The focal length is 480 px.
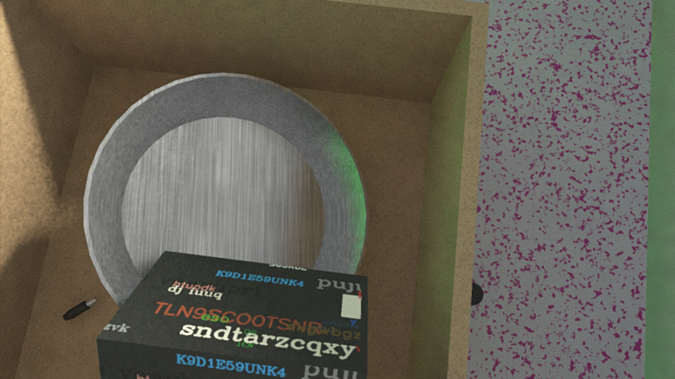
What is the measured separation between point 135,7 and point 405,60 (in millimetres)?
240

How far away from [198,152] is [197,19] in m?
0.115

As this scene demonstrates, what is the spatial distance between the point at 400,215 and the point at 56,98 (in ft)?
1.193

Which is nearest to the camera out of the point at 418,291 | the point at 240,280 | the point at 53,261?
the point at 240,280

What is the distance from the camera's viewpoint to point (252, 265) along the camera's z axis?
34.0cm

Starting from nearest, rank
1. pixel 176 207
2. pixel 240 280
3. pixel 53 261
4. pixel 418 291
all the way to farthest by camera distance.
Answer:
pixel 240 280 < pixel 176 207 < pixel 418 291 < pixel 53 261

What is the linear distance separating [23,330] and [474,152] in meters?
0.454

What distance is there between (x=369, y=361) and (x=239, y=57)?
324 mm

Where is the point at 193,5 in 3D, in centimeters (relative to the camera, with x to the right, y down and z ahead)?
(-11.9, -15.2, 39.9)

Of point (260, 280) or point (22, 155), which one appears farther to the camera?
point (22, 155)

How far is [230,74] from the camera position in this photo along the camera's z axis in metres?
0.423

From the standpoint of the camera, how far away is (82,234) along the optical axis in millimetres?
497

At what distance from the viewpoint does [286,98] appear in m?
0.450

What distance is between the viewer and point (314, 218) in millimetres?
478

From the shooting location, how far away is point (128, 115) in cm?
38.1

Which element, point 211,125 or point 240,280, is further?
point 211,125

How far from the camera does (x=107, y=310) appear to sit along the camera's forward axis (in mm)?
480

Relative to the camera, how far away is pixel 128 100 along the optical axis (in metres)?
0.530

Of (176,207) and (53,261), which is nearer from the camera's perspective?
(176,207)

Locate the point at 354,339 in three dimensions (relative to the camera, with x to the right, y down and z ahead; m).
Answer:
(0.010, 0.087, 0.280)

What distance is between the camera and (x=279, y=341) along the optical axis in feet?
0.894

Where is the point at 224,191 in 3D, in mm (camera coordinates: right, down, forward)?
(-104, 2, 444)

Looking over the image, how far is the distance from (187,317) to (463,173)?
0.669ft
